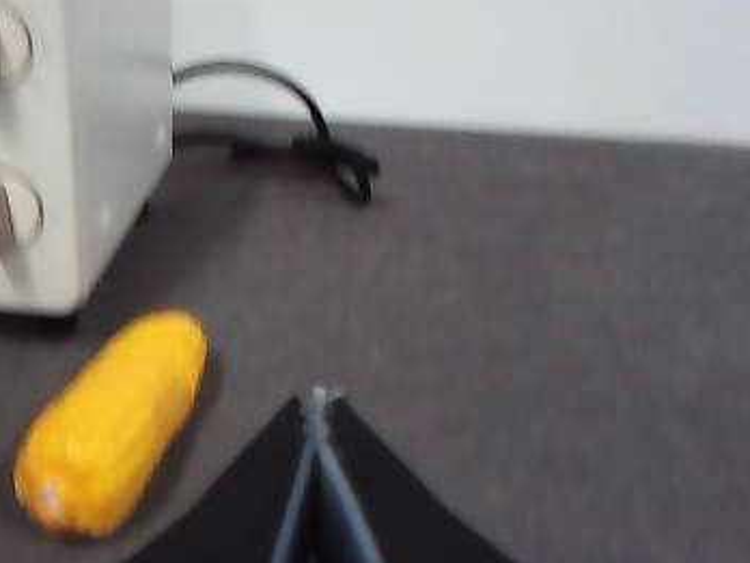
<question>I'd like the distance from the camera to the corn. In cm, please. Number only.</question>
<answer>34</answer>
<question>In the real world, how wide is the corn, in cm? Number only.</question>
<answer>4</answer>
